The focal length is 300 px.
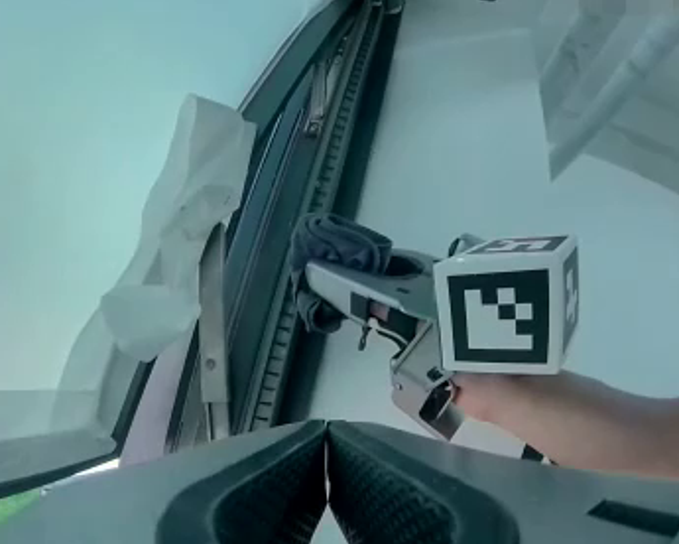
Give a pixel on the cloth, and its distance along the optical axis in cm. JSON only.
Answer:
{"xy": [343, 247], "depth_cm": 24.0}

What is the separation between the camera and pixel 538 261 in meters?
0.124

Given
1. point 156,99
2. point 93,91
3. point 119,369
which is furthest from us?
point 119,369

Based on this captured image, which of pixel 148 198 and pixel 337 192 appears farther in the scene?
pixel 337 192

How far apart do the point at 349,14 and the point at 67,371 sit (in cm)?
62.3

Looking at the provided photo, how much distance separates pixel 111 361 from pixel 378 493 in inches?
12.85

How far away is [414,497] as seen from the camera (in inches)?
2.49

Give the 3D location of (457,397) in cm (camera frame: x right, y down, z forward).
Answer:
(8.5, 8.9, 19.6)

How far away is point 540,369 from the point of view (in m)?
0.131

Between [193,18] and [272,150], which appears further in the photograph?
[272,150]

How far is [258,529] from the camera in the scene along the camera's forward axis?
0.064 meters

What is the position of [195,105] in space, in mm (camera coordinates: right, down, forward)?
(-145, -171, 261)

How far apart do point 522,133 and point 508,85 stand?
103mm

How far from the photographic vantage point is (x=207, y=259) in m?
0.320

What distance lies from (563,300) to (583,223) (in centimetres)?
33.2

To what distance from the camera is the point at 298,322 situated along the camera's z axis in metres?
0.296

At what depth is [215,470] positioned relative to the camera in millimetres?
66

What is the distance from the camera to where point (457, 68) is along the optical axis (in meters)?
0.426
